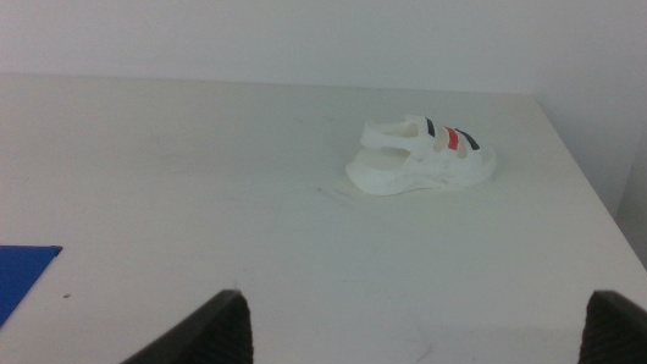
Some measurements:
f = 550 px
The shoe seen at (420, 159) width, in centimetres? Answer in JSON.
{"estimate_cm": 6.1}
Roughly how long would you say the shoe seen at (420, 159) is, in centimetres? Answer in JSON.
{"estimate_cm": 10.6}
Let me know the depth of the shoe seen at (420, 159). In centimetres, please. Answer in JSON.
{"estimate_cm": 45.1}
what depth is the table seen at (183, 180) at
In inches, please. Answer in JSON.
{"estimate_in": 17.9}
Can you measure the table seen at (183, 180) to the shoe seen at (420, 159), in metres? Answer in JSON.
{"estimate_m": 0.195}
